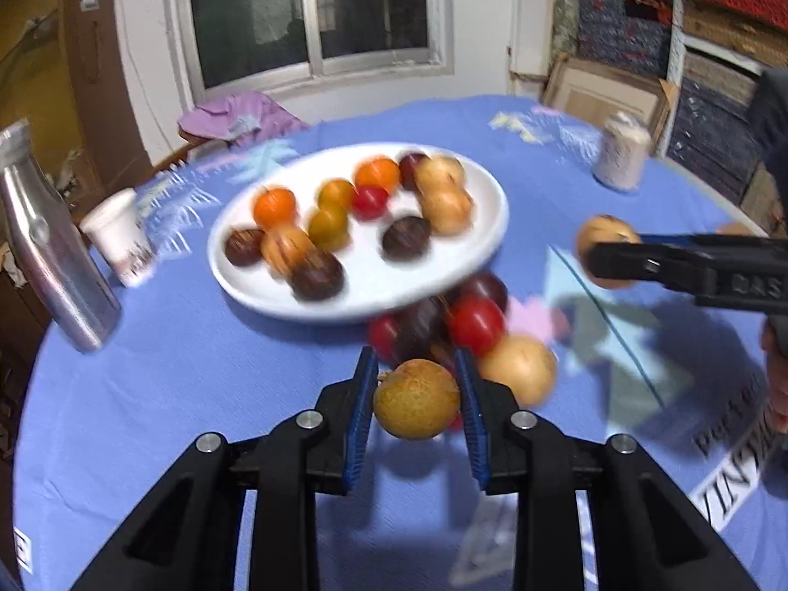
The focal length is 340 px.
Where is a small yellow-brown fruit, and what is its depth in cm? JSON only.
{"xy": [416, 399], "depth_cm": 9.9}
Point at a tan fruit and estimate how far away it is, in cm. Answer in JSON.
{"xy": [521, 368], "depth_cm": 16.0}
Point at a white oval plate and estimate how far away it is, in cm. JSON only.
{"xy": [475, 254], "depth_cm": 21.0}
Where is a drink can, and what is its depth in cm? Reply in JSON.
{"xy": [622, 151], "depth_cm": 32.1}
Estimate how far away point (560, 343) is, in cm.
20.2
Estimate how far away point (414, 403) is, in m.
0.10
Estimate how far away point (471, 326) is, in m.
0.16
